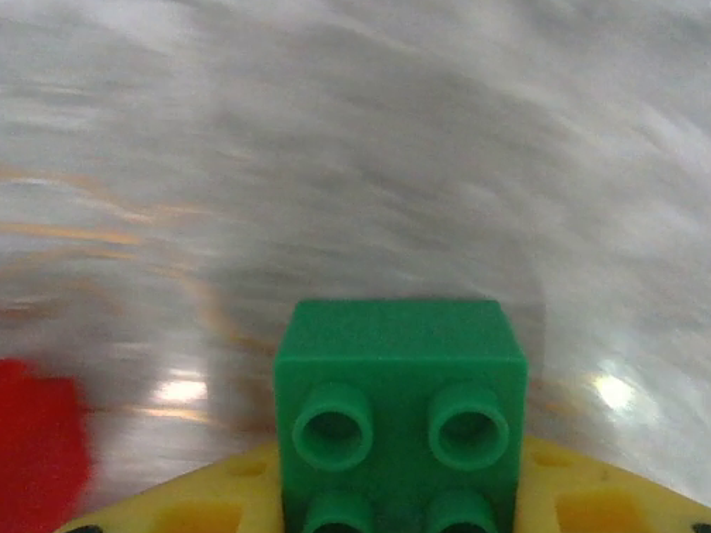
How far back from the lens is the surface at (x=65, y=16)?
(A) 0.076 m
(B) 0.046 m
A
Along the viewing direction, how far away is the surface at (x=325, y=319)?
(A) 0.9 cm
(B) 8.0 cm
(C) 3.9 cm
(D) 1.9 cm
B
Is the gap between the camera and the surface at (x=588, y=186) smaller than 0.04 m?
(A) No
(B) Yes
A
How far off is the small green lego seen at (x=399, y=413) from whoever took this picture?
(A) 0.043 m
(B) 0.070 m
B
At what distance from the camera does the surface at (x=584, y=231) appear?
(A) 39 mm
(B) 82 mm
B
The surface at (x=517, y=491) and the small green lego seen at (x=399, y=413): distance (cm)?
1.9 cm
